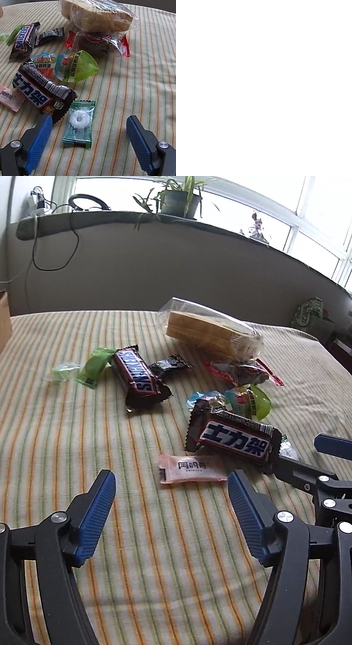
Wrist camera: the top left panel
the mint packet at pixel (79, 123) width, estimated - 2 cm.
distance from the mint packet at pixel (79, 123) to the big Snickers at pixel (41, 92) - 5 cm.
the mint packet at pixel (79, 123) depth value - 12 cm.
